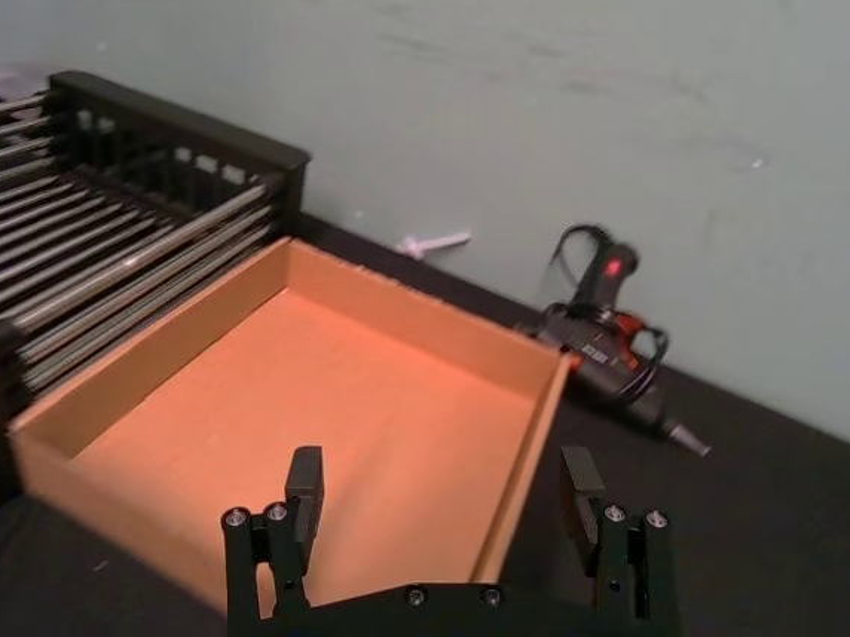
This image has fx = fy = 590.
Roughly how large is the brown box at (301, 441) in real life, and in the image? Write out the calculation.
Actual size ≈ 20.0 cm
Endpoints: (104, 358), (512, 531)
Apparent size = √((512 − 104)² + (531 − 358)²) = 443 px
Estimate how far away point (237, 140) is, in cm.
39.4
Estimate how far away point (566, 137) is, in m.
0.40
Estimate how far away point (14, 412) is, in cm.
23.6
